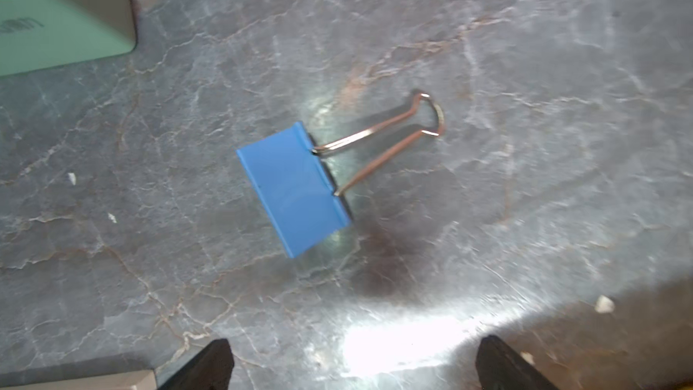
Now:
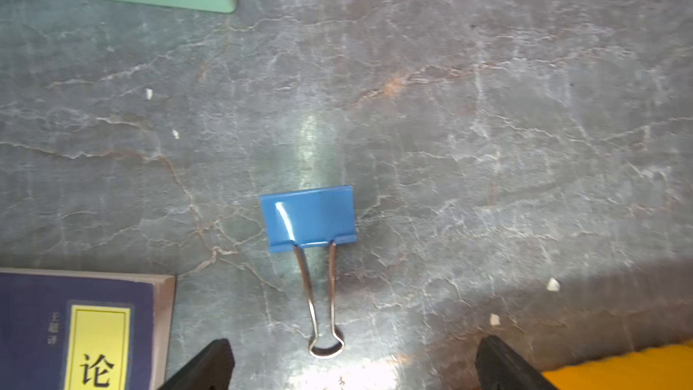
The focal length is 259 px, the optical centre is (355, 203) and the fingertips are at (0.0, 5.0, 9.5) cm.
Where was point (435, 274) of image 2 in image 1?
[442, 318]
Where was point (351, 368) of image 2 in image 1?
out of view
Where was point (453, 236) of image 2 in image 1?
[460, 269]
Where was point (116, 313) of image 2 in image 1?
out of view
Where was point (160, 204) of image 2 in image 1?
[118, 298]
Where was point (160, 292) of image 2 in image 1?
out of view
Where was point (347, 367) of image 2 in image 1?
out of view
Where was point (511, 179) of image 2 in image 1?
[532, 177]
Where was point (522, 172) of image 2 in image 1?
[548, 164]
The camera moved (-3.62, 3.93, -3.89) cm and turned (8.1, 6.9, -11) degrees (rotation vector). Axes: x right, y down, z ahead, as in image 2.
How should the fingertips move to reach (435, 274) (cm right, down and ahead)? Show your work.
In image 1: (442, 318)
Lens distortion: small
Without the rotation = (442, 318) rotated by (-8.1, -6.9, 11) degrees = (386, 374)
Disparity in y = 374 - 274 = 100 px
Pixels from centre = 374 - 203 = 171 px
Depth = (focal length * move down - pixels from centre * move ahead) / disparity = (259 * 3.93 - 171 * (-3.89)) / 100 = (1017.87 - (-665.19)) / 100 = 1683.06 / 100 = 16.8 cm
Right of the camera: about 5.2 cm
Down from the camera: about 4.3 cm
Offset = (right, down, depth) - fingertips = (5.2, 4.3, 16.8) - (0.0, 5.0, 9.5) = (5.2, -0.7, 7.3) cm
Would the fingertips close on that exact spot? no
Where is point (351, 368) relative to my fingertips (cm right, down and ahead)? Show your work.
In image 1: out of view, so can't triangulate
Depth: about 16.1 cm
Right of the camera: about -0.2 cm
Down from the camera: about 9.6 cm
Offset = (right, down, depth) - fingertips = (-0.2, 9.6, 16.1) - (0.0, 5.0, 9.5) = (-0.2, 4.6, 6.6) cm
Would the fingertips close on that exact spot? no
